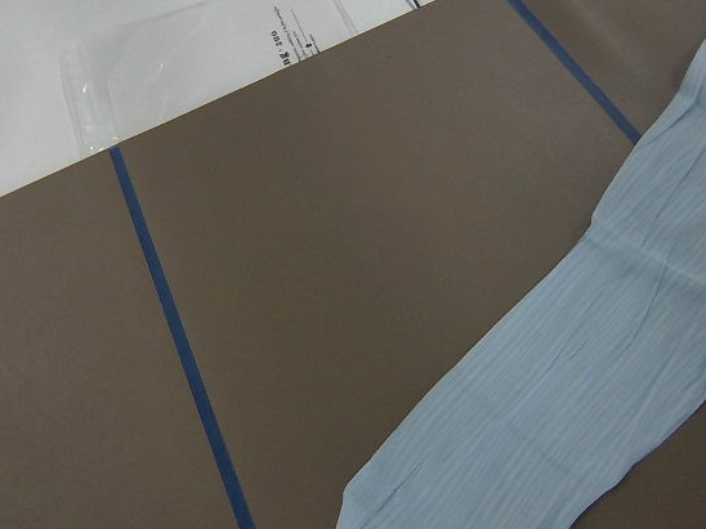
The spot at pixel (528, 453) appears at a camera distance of 396 mm.
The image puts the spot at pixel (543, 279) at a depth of 447 mm.
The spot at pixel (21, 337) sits 483 mm from the camera.
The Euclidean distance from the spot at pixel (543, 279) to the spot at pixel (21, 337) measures 410 mm.
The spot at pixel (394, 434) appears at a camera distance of 414 mm.
